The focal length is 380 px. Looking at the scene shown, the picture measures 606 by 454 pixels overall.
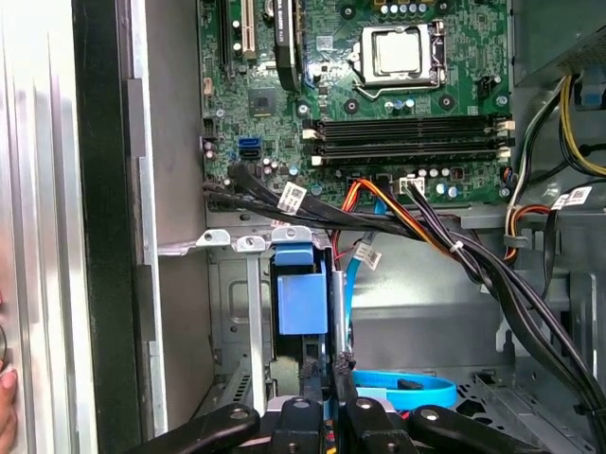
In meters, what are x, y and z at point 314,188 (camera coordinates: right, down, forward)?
(0.009, -0.034, 0.297)

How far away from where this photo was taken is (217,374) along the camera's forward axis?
0.32 metres

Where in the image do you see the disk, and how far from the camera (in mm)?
[301,303], 163 mm

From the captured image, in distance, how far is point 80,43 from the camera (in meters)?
0.14

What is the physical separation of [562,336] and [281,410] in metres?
0.17

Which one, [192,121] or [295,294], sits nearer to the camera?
[295,294]

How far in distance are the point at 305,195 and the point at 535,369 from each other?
0.730ft

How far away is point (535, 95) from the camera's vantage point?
0.30 meters

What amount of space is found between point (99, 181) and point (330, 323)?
115mm

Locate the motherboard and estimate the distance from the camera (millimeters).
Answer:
(379, 113), 297 millimeters

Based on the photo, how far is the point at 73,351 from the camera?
332mm

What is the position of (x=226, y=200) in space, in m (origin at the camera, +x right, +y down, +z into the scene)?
(-0.052, -0.021, 0.256)

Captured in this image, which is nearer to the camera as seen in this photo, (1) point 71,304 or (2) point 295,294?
(2) point 295,294

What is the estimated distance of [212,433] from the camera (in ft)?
0.31

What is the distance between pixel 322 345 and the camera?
169 millimetres

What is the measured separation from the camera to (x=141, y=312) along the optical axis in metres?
0.15

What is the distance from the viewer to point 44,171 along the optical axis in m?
0.32

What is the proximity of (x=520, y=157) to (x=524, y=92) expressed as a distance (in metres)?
0.06

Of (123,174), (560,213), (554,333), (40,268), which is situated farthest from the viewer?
(40,268)
